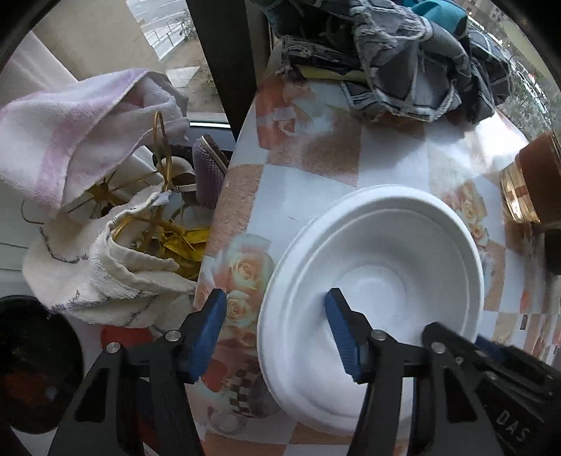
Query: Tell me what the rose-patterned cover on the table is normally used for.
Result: Protecting and decorating the table
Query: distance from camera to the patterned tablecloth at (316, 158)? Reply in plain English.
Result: Its depth is about 144 millimetres.
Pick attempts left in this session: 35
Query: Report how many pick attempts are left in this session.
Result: 35 pick attempts
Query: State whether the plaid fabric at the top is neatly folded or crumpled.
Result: Crumpled
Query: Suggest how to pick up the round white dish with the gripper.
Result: Grip it gently by the rim
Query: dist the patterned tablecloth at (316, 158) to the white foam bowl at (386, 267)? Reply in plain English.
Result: Somewhere around 89 millimetres.
